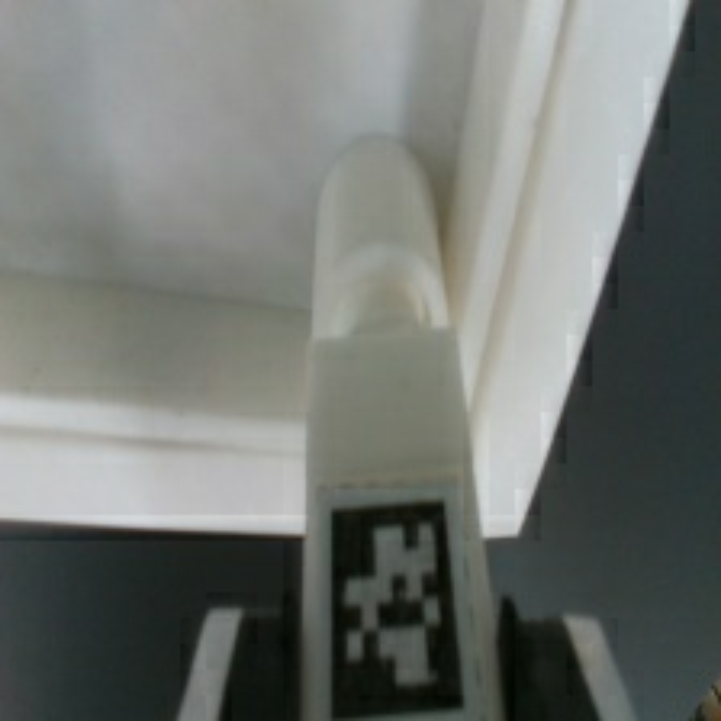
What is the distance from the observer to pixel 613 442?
0.183 meters

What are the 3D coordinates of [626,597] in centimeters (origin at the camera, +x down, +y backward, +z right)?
(6.1, -22.7, 11.6)

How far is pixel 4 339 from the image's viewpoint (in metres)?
0.132

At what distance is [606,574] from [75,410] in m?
0.203

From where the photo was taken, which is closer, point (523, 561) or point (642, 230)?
point (642, 230)

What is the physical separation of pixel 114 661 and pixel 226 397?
145mm

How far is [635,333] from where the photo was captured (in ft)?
0.532

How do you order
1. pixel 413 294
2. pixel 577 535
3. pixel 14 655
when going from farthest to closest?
pixel 14 655, pixel 577 535, pixel 413 294

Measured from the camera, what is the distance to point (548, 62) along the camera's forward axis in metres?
0.094

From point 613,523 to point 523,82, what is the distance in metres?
0.144

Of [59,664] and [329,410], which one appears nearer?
[329,410]

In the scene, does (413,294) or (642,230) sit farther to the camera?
(642,230)

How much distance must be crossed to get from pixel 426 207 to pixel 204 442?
0.067 metres

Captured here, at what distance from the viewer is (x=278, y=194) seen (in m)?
0.134

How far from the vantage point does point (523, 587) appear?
0.220m

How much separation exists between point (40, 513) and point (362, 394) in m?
0.108

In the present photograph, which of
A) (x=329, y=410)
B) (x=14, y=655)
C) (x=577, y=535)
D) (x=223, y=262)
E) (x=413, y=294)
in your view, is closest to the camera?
(x=329, y=410)

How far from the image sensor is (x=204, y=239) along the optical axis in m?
0.139

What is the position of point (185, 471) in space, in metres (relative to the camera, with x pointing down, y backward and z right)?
(0.018, -0.137, -0.049)

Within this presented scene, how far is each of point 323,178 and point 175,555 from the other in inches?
4.61

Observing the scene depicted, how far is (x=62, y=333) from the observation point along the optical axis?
0.136 metres

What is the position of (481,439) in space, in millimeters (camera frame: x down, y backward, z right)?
(13, -136, 31)

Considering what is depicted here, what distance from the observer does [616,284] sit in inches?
6.05
